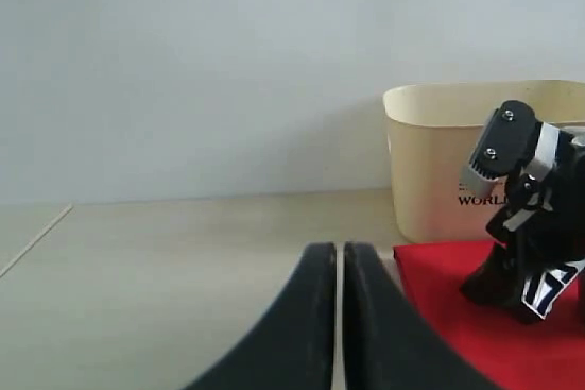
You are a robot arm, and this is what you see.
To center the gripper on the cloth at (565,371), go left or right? Right, no doubt.
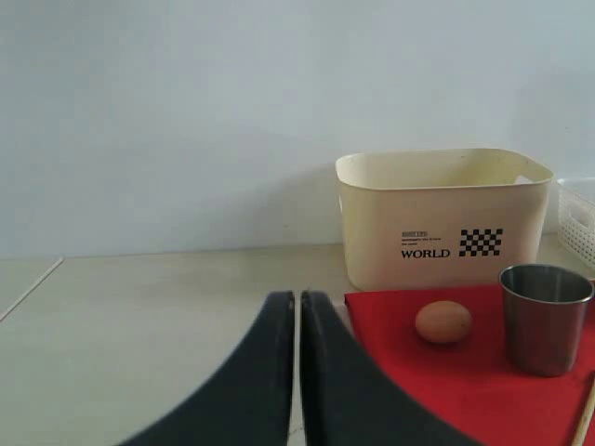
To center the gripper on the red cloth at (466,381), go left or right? Right, no doubt.
